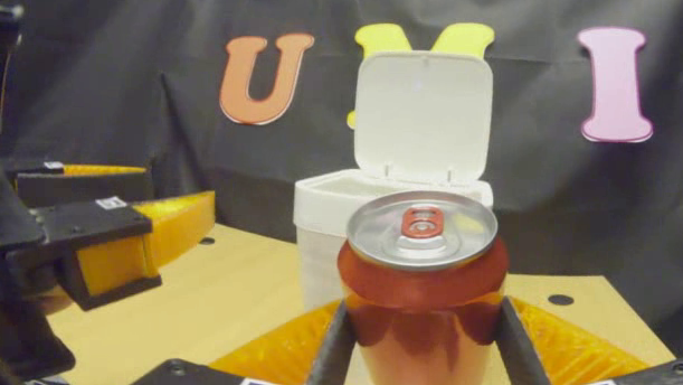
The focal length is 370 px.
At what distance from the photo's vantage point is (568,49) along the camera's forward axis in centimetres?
62.8

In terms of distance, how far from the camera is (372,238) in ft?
0.390

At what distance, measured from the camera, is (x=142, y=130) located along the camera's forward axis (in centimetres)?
109.7

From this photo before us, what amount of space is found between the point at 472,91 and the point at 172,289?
67.5cm

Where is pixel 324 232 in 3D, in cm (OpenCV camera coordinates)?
(-1.7, 4.4, 34.8)

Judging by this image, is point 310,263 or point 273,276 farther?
point 273,276

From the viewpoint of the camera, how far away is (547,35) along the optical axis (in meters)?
0.651

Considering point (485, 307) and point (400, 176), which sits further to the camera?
point (400, 176)

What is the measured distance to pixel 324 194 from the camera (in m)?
0.340

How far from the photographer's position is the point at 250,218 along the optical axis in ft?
3.474

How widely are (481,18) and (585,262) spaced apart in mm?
736

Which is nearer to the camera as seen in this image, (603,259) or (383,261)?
(383,261)

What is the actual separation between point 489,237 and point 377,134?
417 millimetres

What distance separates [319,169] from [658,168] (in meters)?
0.839

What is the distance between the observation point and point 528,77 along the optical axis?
68.9cm

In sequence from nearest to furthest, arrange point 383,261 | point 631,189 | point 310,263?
point 383,261
point 310,263
point 631,189

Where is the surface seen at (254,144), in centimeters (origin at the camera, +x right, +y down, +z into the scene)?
(-25.9, -14.8, 101.5)

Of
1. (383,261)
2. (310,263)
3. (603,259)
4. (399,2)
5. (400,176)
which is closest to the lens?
(383,261)

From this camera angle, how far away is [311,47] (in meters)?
0.924

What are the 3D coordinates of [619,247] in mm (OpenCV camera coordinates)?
(632, 177, 642)

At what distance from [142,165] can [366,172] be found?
37.85 inches

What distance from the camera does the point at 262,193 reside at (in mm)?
1019

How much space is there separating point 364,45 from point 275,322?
757 mm
